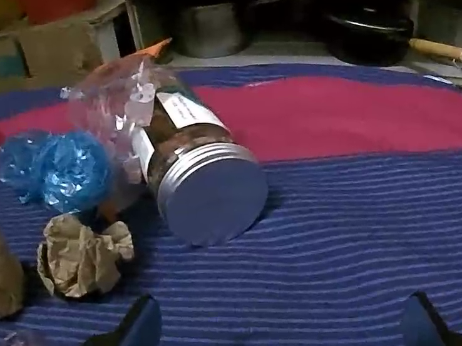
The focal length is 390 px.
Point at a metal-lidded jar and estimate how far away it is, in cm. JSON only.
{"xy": [206, 181], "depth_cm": 18.2}
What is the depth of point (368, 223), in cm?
20.7
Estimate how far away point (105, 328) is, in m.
0.17
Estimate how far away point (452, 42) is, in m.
0.68
